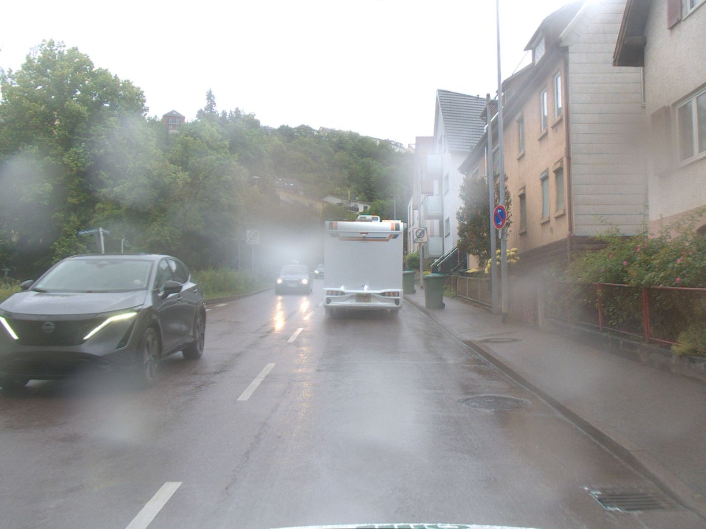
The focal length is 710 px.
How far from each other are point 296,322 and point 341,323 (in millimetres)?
1182

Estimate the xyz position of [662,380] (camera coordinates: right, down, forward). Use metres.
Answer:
(3.59, 1.28, 8.14)

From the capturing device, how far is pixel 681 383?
7.91 meters

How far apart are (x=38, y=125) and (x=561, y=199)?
28.5 metres

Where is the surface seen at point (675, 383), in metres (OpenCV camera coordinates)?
(3.68, 1.30, 8.02)

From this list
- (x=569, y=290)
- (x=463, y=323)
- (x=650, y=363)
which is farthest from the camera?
(x=463, y=323)

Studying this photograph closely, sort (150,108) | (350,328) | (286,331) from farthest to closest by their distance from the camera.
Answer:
(150,108)
(350,328)
(286,331)

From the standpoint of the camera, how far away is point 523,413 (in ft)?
24.0

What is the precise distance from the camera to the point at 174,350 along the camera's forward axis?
32.4 feet

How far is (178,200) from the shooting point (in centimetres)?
3037

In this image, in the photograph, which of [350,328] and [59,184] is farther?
[59,184]

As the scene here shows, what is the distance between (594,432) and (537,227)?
18858 millimetres

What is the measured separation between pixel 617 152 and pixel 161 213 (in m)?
20.0

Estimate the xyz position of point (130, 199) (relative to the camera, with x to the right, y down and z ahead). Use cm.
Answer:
(-904, -254, 2928)

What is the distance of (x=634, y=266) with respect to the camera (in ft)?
32.1

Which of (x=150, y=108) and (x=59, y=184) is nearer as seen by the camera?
(x=59, y=184)

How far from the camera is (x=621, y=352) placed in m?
10.5

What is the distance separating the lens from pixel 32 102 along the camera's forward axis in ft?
130

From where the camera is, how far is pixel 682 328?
8.87 m

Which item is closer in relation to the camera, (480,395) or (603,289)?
(480,395)

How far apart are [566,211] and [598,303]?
979 cm

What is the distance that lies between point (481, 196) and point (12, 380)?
61.6ft

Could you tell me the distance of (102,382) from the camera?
28.4 feet
